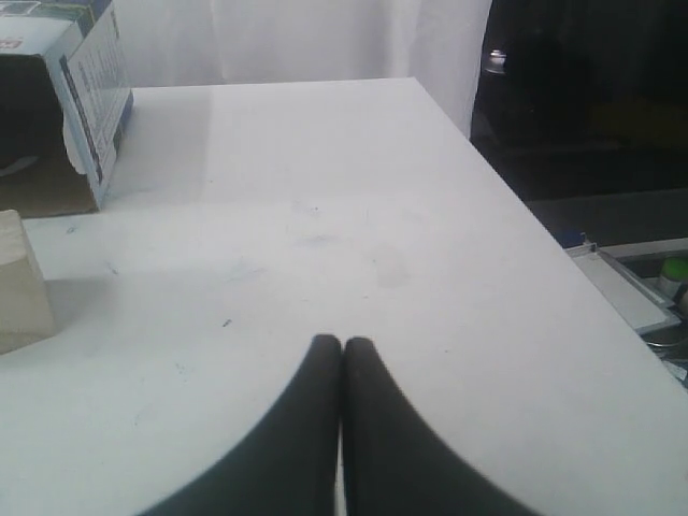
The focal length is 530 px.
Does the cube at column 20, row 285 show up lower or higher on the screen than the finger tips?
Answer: Higher.
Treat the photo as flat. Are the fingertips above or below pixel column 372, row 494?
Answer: Above.
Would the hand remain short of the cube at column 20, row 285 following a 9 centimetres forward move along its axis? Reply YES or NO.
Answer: YES.
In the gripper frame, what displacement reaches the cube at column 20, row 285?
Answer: 18.3 centimetres to the left, 6.3 centimetres down, 17.9 centimetres forward.
